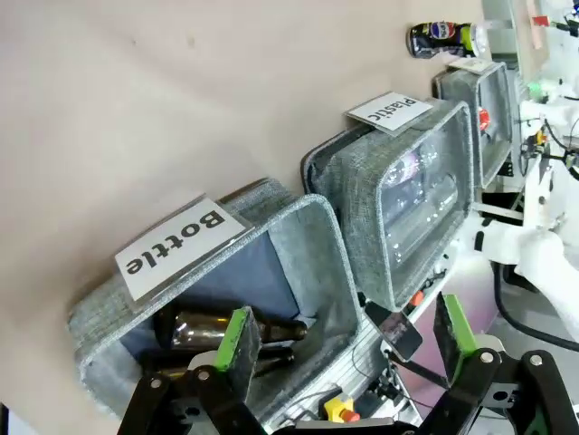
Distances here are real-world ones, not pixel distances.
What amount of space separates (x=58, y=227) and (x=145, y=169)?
0.099m

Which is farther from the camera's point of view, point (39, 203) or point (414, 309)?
point (414, 309)

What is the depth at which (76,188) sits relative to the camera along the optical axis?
0.247 m

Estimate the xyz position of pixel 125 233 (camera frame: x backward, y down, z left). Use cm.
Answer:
(-28.5, 1.0, 15.6)

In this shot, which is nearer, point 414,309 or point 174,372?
point 174,372

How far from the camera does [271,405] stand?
355mm

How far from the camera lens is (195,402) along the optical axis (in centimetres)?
9.3

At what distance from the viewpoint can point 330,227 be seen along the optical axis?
0.336 metres

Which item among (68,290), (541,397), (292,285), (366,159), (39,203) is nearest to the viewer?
(541,397)

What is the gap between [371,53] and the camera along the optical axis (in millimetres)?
426

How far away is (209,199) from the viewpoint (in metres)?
0.316

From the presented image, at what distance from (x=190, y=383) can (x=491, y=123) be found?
0.872m

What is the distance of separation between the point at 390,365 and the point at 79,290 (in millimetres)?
777

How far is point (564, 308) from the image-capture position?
0.568 metres

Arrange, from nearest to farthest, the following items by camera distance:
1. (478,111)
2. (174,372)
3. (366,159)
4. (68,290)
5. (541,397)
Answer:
(541,397)
(68,290)
(174,372)
(366,159)
(478,111)

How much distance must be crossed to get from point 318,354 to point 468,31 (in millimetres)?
517

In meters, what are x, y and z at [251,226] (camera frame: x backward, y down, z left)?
(-0.277, 0.003, 0.032)

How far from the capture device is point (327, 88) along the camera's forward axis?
0.394 m

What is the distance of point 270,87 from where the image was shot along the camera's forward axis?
344 millimetres

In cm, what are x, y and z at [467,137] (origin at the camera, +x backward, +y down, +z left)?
(-47.5, -14.0, -29.3)

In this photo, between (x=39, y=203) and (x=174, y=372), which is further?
(x=174, y=372)

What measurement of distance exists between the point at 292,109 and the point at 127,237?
0.231 m

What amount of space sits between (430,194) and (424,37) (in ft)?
0.865
